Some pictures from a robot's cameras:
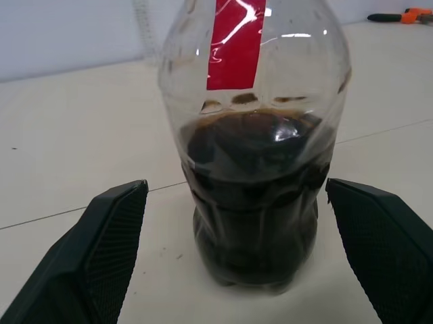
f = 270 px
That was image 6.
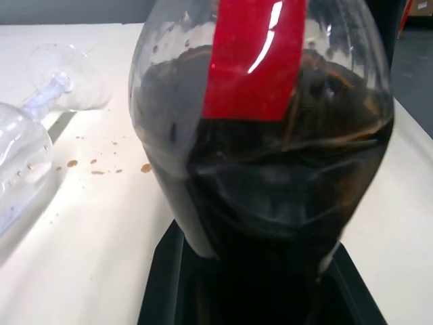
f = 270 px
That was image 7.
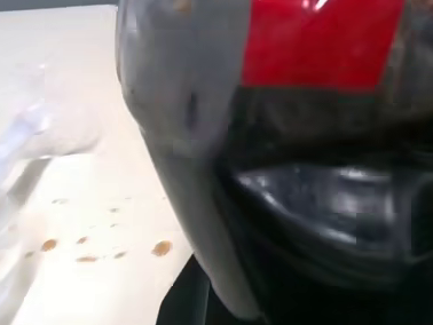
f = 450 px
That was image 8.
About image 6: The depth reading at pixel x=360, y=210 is 8.1 cm.
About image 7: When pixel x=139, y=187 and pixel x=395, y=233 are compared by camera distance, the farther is pixel x=139, y=187.
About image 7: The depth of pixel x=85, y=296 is 14.2 cm.
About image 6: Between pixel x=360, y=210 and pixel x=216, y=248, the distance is 6.5 cm.
